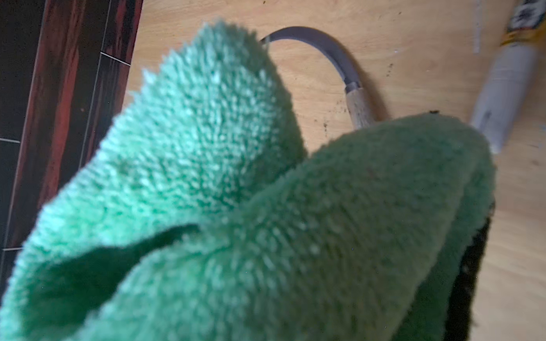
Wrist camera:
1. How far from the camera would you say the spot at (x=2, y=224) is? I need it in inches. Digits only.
20.8
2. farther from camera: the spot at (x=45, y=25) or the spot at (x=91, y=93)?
spot at (x=91, y=93)
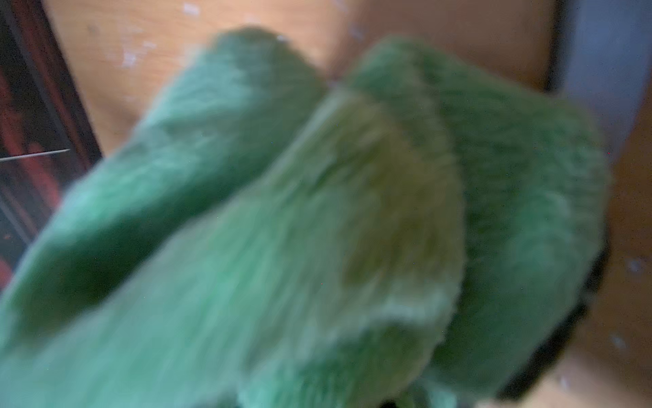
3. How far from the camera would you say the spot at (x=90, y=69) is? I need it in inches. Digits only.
12.5
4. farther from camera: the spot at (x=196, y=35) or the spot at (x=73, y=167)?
spot at (x=73, y=167)
